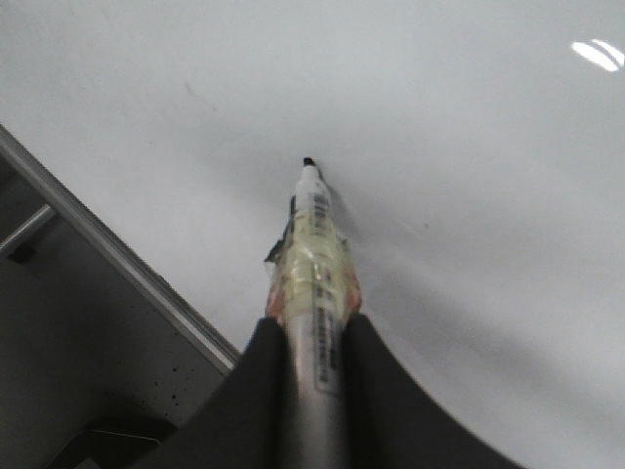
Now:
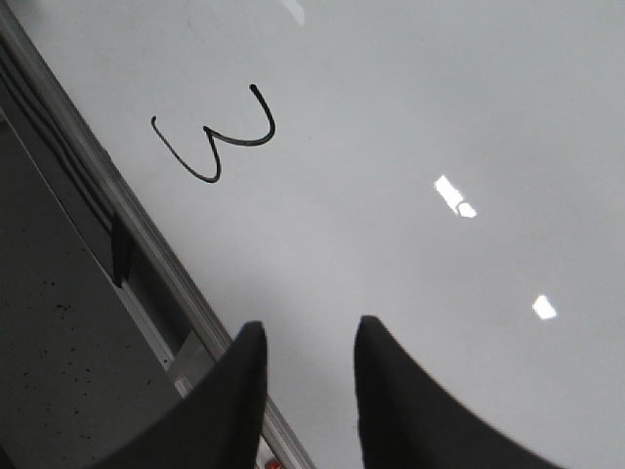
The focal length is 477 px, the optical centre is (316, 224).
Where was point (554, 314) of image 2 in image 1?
out of view
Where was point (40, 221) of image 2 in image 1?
hidden
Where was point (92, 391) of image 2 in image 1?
hidden
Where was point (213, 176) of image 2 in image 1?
hidden
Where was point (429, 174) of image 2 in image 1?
out of view
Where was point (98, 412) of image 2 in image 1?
hidden
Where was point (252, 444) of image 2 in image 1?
on the gripper
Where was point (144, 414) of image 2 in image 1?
hidden
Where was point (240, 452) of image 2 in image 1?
on the gripper
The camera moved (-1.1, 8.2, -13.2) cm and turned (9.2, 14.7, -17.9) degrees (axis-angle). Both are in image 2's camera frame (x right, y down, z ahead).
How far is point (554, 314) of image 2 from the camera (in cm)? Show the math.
Same point in image 1: out of view, so can't triangulate
Estimated depth: about 25.5 cm
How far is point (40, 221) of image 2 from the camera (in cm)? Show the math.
Same point in image 1: hidden, so can't triangulate
Estimated depth: about 109.8 cm
